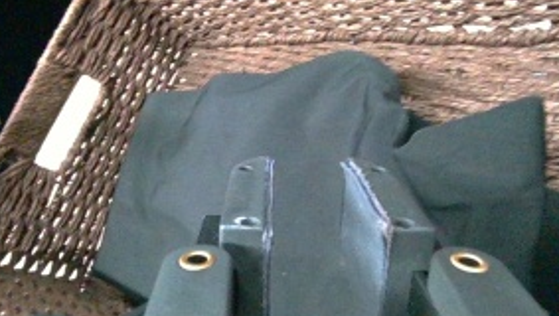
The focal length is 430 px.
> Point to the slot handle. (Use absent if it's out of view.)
x=66, y=123
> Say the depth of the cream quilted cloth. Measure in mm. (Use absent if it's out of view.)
absent
